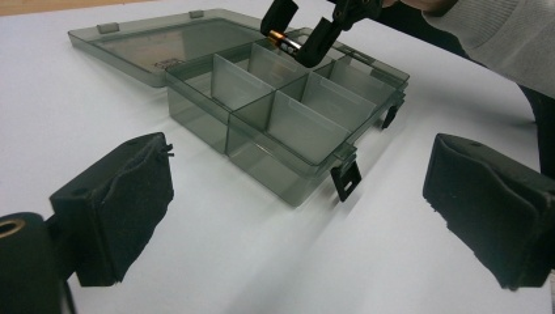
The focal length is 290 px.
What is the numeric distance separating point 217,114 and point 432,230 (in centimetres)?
17.0

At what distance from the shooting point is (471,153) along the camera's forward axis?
0.074 meters

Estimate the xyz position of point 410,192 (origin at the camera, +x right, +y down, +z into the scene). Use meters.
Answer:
(0.105, 0.028, 0.224)

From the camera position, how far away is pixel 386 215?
202mm

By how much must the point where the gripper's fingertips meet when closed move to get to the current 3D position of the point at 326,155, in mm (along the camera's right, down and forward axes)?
(26, -3, 97)

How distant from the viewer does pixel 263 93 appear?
21.9 centimetres

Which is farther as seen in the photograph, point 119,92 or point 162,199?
point 119,92

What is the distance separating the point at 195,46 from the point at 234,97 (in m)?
0.127

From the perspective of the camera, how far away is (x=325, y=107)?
246 mm

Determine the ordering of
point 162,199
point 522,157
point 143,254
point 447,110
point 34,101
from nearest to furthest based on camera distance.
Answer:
point 162,199, point 143,254, point 34,101, point 522,157, point 447,110

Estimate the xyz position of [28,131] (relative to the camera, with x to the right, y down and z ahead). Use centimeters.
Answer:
(-16.4, -1.7, 18.5)

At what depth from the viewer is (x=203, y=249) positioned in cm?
15.5

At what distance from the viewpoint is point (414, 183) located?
23.4 centimetres

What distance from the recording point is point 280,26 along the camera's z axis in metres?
0.274

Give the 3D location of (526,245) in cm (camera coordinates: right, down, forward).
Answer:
(5.2, 1.9, 5.9)

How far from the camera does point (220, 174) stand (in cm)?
19.5

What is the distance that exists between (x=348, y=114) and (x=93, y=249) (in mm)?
208

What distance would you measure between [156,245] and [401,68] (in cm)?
41.0

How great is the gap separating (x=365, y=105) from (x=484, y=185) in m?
0.165

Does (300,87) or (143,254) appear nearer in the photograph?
(143,254)

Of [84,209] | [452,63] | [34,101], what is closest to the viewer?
[84,209]

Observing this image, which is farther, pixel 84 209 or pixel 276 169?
pixel 276 169

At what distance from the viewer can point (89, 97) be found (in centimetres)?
22.3

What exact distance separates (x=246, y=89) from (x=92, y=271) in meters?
0.182

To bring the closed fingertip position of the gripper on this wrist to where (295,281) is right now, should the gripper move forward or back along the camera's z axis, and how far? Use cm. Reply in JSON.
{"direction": "forward", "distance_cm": 4.1}

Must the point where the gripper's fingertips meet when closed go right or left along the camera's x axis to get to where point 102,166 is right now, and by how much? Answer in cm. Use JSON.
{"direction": "left", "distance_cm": 5.4}

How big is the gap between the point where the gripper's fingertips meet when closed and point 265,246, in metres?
0.074
